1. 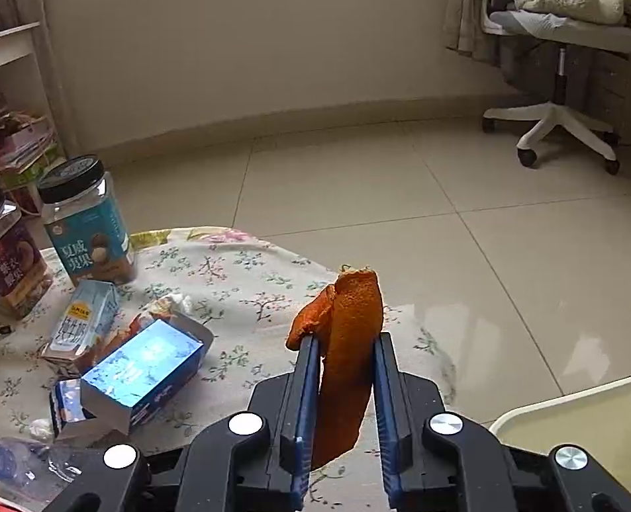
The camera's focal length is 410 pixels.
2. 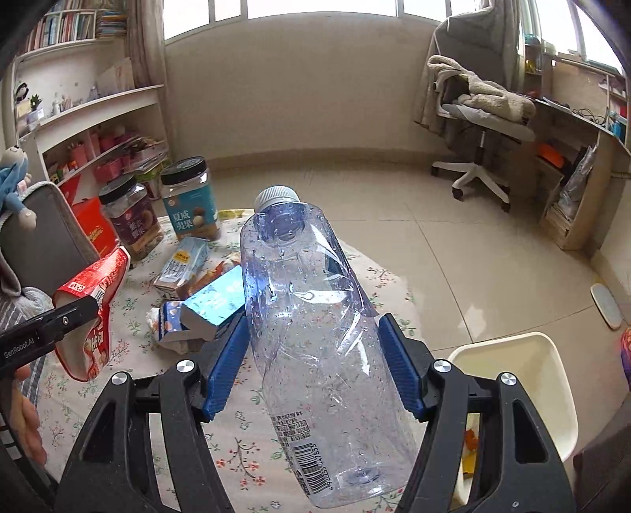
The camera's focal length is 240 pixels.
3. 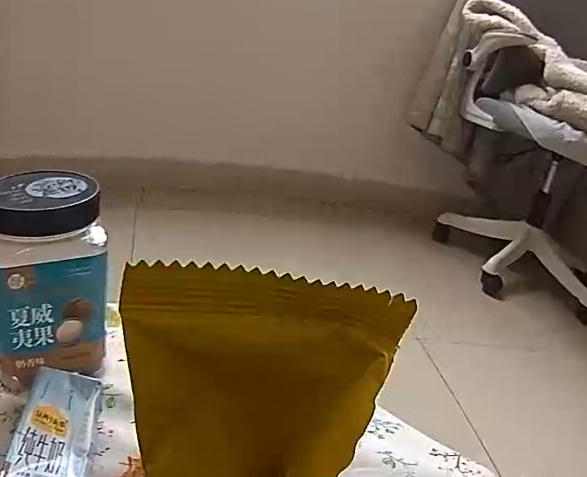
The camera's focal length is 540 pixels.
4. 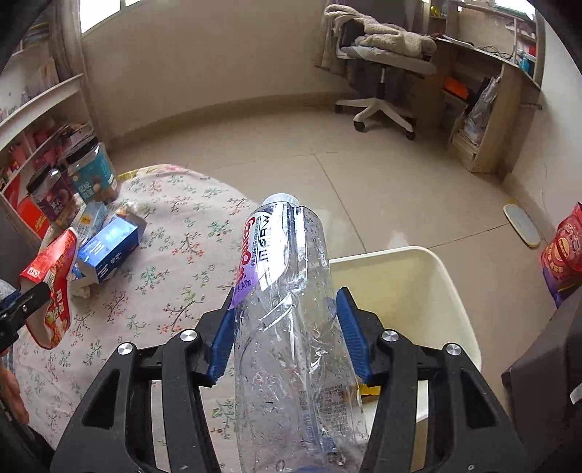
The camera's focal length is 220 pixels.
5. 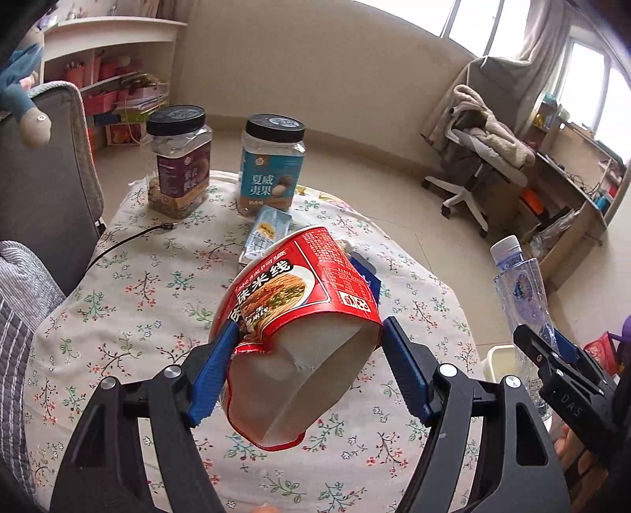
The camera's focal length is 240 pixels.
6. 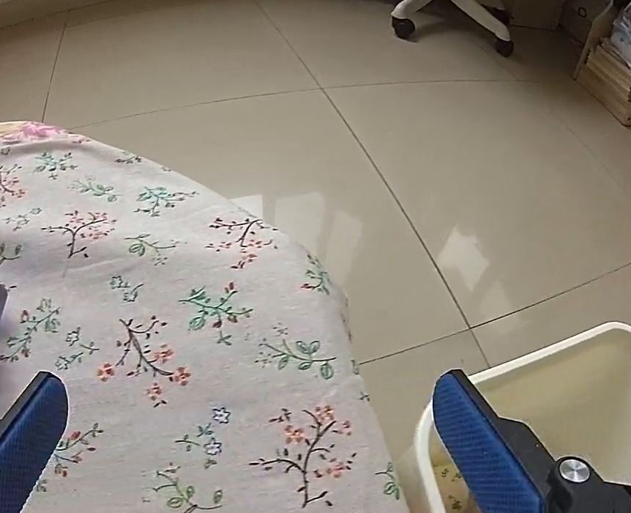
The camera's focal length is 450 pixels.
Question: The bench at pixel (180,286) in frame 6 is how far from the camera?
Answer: Around 0.27 m.

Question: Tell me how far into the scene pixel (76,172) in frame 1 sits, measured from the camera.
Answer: Maybe 0.42 m.

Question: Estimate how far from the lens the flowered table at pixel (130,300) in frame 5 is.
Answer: Depth: 0.24 m.

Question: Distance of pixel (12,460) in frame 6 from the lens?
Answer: Roughly 0.07 m from the viewpoint.

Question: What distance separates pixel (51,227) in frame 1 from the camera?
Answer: Maybe 0.42 m.

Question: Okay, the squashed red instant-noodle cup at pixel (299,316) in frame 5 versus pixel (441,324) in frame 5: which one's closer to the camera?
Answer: Closer: the squashed red instant-noodle cup at pixel (299,316) in frame 5

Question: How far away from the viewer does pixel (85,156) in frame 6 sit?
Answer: Depth: 0.36 m.

